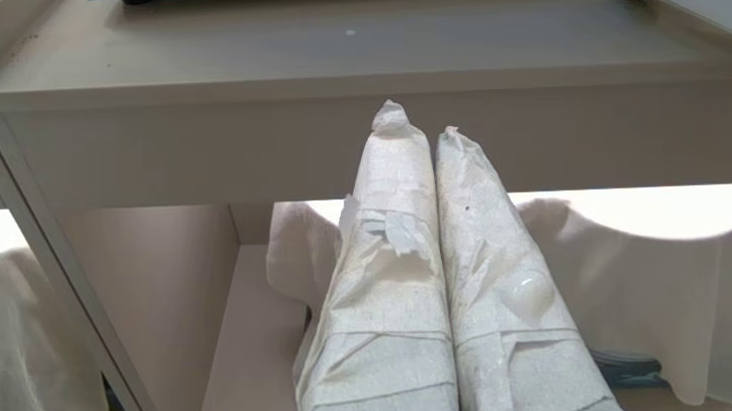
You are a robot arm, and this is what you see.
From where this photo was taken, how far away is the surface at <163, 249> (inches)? 26.9 in.
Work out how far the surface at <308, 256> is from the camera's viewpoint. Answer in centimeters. 72.0 cm.
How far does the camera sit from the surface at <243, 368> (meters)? 0.821 m.
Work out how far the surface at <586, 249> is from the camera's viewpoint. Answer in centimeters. 62.9 cm.
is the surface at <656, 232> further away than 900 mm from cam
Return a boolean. False
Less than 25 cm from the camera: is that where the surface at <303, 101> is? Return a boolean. False
